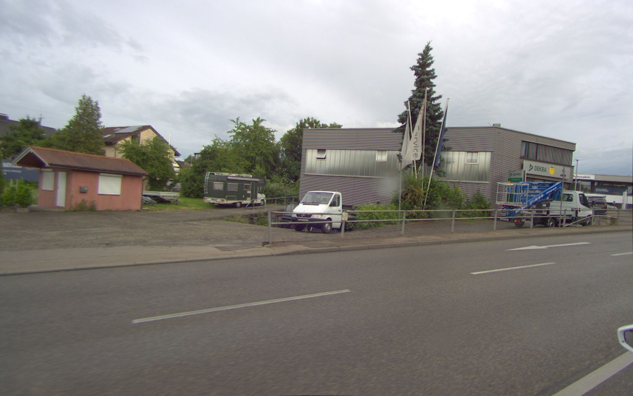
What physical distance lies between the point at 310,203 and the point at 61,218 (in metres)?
10.9

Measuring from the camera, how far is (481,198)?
83.8ft

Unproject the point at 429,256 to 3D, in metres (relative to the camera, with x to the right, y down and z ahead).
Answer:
(2.72, 1.34, 8.02)

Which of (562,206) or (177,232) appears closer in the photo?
(177,232)

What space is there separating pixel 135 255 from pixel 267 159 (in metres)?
51.1

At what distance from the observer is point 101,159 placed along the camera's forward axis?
20.2 meters

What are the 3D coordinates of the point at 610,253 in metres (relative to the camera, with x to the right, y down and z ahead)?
(8.19, 1.44, 9.11)

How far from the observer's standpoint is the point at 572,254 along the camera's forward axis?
878 cm

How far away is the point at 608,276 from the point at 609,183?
282ft

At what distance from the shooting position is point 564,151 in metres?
30.1

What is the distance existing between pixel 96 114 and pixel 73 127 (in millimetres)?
3303

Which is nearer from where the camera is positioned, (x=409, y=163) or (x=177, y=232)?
(x=177, y=232)

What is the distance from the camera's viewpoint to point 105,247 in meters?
8.43

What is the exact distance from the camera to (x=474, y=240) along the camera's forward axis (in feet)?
36.3

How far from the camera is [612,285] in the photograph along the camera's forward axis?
5.79 meters

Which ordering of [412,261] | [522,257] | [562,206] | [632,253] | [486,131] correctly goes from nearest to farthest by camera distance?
[412,261] → [522,257] → [632,253] → [562,206] → [486,131]

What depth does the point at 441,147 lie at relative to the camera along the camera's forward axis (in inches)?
934

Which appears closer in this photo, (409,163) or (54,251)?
(54,251)

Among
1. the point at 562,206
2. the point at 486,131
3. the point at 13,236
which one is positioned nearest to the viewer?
the point at 13,236

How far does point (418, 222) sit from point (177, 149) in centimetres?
5328

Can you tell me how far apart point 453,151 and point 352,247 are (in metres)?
21.4

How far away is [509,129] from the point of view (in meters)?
26.6

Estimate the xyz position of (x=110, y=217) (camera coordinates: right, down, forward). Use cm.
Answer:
(-992, 77, 1547)
